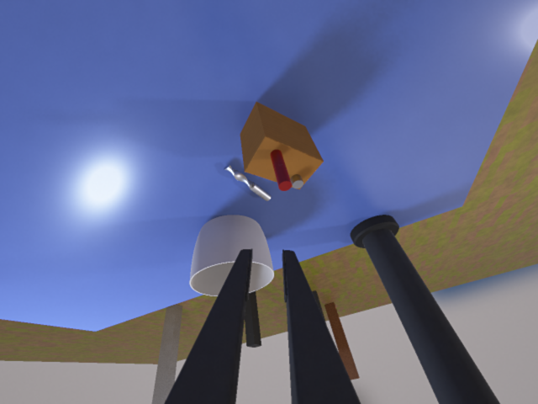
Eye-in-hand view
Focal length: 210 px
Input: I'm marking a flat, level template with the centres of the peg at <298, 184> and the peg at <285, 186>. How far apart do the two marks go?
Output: 37 millimetres
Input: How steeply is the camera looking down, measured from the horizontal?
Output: 41°
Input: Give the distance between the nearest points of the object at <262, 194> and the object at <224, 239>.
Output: 48 millimetres
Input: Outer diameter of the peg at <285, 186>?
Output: 10 millimetres
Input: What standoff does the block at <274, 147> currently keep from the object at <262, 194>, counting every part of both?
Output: 39 millimetres
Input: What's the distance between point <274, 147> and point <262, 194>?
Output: 123 millimetres
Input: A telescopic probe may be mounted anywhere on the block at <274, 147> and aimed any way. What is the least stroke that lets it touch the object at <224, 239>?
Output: 121 millimetres
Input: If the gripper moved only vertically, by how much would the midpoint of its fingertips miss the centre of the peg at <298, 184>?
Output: 43 millimetres
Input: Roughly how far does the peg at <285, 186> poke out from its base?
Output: 40 millimetres
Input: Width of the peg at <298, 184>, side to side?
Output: 11 millimetres
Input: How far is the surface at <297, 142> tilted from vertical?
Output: 0°
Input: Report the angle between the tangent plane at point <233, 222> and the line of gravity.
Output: 11°
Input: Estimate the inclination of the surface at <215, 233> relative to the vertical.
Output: 7°
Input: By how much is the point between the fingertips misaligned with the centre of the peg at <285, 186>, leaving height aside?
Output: 25 millimetres
